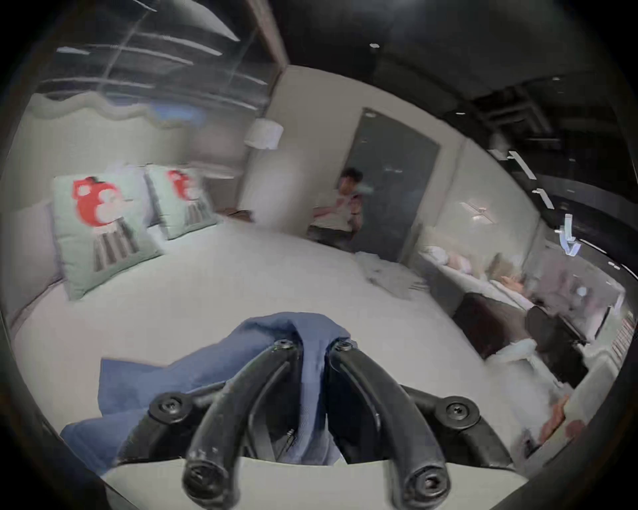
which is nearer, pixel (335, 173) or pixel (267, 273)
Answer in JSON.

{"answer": "pixel (267, 273)"}

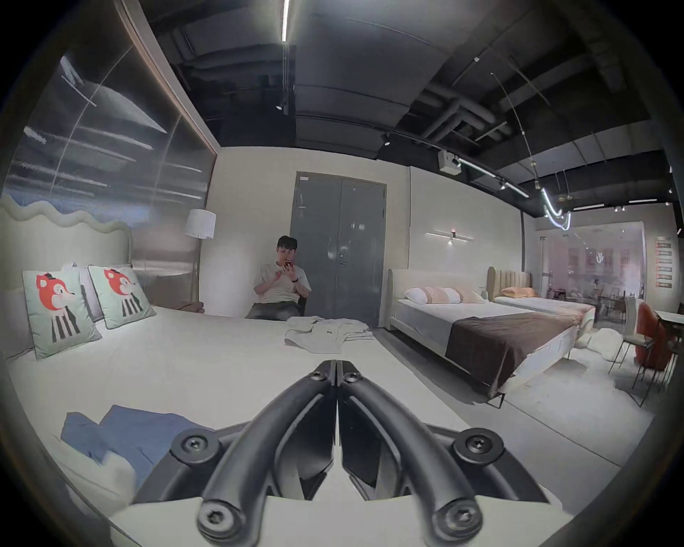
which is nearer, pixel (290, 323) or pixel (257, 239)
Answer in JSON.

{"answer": "pixel (290, 323)"}

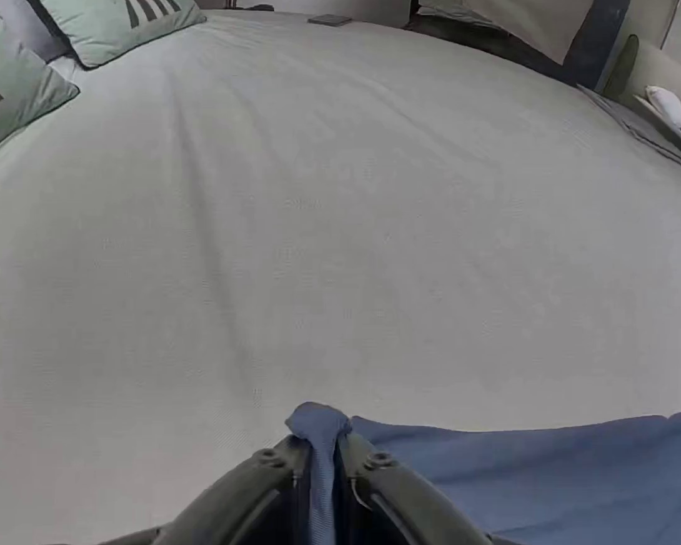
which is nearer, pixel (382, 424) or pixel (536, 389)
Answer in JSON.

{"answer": "pixel (382, 424)"}

